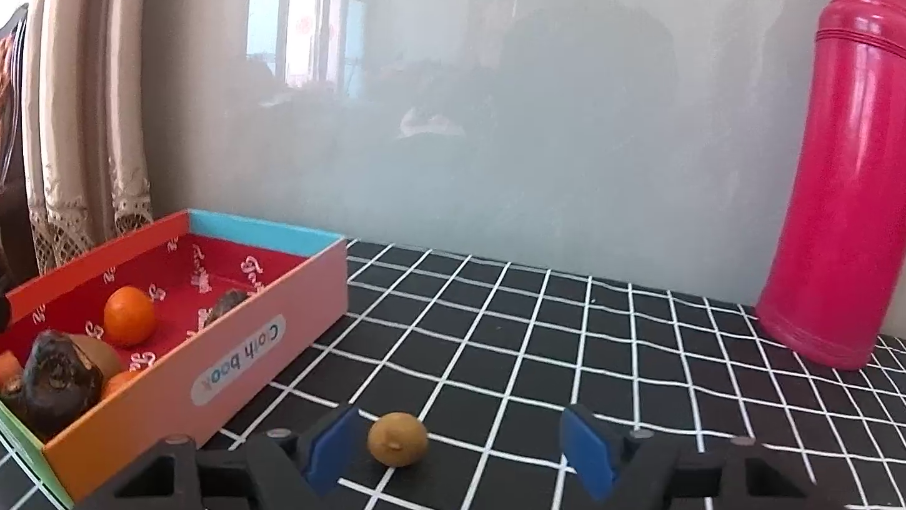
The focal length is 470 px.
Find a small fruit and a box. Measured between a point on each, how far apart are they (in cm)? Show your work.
Small fruit: pixel (398, 439), depth ≈ 20.0 cm
Box: pixel (200, 374), depth ≈ 19.1 cm
Gap in the image plane ≈ 9.8 cm
Depth gap = 20.0 - 19.1 = 0.9 cm
Distance = √(gap in the image plane² + depth gap²) = √(9.8² + 0.9²) = 9.8 cm
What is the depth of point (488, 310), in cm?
35.8
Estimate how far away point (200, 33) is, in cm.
47.0
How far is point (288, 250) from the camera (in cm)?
33.0
